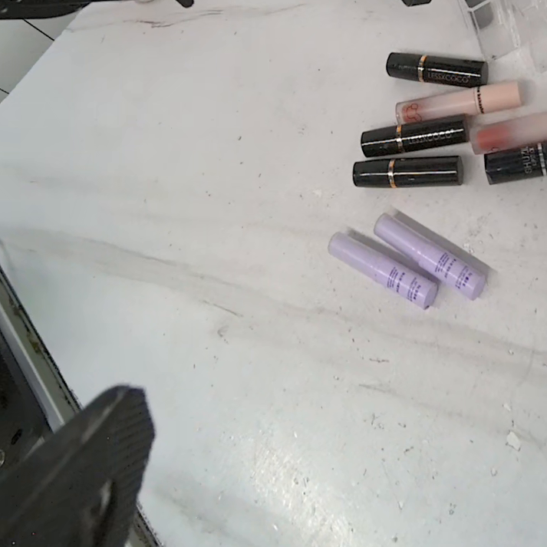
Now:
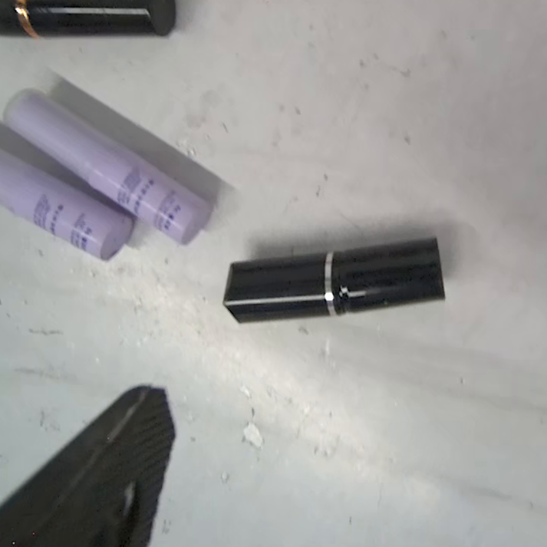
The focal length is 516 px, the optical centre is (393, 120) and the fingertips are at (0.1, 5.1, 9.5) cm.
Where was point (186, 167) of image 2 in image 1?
[469, 258]
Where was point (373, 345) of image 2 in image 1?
out of view
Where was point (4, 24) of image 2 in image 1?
[380, 180]
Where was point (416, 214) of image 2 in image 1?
out of view
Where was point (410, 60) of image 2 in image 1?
out of view
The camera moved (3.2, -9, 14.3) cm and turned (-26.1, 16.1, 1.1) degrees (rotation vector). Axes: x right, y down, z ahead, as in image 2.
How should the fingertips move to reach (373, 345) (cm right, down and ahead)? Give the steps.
Same point in image 1: out of view, so can't triangulate
Estimated depth ≈ 19.1 cm
Right of the camera ≈ -0.7 cm
Down from the camera ≈ 7.8 cm
Offset = (right, down, depth) - fingertips = (-0.7, 7.8, 19.1) - (0.1, 5.1, 9.5) = (-0.8, 2.7, 9.6) cm
Is that point where the fingertips would close? no
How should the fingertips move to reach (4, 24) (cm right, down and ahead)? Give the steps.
Same point in image 1: (380, 180)
Lens distortion: small
Without the rotation = (380, 180) rotated by (26.1, -16.1, -1.1) degrees = (221, -65)
Parallax in x = 221 - 4 = 217 px
Pixels from centre = 221 - 393 = -172 px
Depth = (focal length * move right - pixels from centre * move ahead) / parallax = (516 * 3.2 - (-172) * 14.3) / 217 = (1651.2 - (-2459.6)) / 217 = 4110.8 / 217 = 18.9 cm
Right of the camera ≈ -14.2 cm
Down from the camera ≈ -3.3 cm
Offset = (right, down, depth) - fingertips = (-14.2, -3.3, 18.9) - (0.1, 5.1, 9.5) = (-14.3, -8.4, 9.4) cm
Is that point where the fingertips would close? no
